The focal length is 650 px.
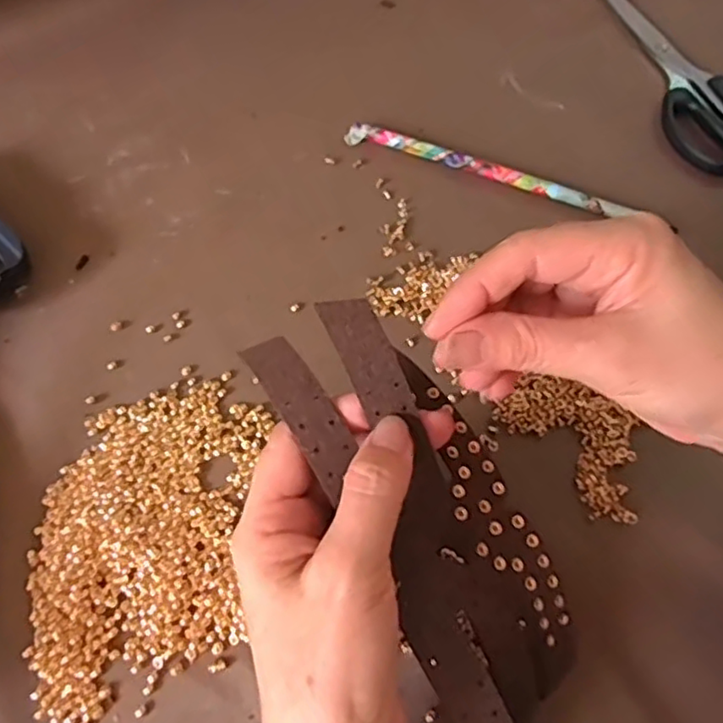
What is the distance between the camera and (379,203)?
0.39 m

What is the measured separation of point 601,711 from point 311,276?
0.796ft

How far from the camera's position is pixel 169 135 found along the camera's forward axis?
1.303 feet

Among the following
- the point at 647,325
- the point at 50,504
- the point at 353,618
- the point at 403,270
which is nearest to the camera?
the point at 353,618

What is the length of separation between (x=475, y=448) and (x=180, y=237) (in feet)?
0.69

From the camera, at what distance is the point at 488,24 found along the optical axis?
457 mm

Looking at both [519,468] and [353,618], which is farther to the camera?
[519,468]

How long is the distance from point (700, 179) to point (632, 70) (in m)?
0.10

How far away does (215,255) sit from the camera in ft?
1.19

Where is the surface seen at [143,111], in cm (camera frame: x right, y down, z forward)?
(-14.3, -16.5, 40.4)

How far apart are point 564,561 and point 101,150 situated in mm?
349

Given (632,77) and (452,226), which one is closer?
(452,226)

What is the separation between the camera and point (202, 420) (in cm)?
32.1

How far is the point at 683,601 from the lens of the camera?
0.30 metres

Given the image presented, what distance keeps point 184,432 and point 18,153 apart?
220 mm

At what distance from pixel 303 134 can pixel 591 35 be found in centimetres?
22.9

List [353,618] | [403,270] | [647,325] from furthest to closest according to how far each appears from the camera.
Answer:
[403,270]
[647,325]
[353,618]

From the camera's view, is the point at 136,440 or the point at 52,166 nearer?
the point at 136,440

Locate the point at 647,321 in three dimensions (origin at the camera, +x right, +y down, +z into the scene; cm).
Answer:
(9.5, -1.4, 22.3)

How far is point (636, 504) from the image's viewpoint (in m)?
0.32

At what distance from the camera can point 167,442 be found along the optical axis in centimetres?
31.4

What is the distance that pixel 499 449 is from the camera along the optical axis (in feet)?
1.07

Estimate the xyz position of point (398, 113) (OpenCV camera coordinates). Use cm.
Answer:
(2.4, -16.8, 42.6)
